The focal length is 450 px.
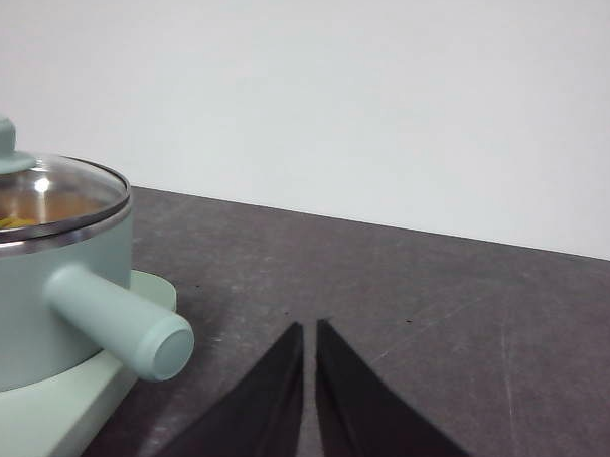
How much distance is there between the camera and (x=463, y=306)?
20.46 inches

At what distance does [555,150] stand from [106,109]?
701 millimetres

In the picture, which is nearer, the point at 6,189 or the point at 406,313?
the point at 6,189

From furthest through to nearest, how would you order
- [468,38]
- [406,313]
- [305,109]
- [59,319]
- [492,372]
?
[305,109], [468,38], [406,313], [492,372], [59,319]

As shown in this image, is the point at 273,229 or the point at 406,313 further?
the point at 273,229

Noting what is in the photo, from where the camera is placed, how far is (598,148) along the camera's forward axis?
0.656 m

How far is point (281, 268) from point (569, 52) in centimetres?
48.9

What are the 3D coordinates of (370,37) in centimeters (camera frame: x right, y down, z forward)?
(9.4, -27.4, 65.2)

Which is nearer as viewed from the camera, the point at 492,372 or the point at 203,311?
the point at 492,372

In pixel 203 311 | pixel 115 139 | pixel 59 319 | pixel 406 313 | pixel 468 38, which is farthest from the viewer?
pixel 115 139

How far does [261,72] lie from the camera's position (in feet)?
2.269

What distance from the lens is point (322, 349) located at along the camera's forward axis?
103 millimetres

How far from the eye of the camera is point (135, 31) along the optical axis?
0.696 meters

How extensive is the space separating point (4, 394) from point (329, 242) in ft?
1.495

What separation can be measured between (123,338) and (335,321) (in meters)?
0.276

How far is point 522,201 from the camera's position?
701 mm

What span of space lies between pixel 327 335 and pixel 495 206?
670 mm

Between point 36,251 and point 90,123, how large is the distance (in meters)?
0.605

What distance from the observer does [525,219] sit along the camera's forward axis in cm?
71.1

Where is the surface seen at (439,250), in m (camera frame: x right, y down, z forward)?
(0.201, 0.032, 0.677)

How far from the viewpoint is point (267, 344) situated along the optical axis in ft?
1.334

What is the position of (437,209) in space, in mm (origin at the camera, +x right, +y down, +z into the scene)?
(212, -30, 727)

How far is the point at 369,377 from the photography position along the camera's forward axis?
89 mm
